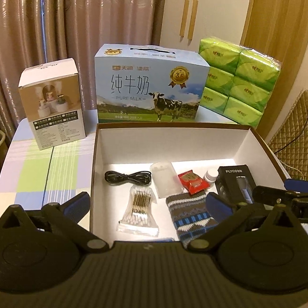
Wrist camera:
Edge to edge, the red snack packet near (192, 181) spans 0.040 meters.
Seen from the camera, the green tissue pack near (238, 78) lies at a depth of 0.468 meters.
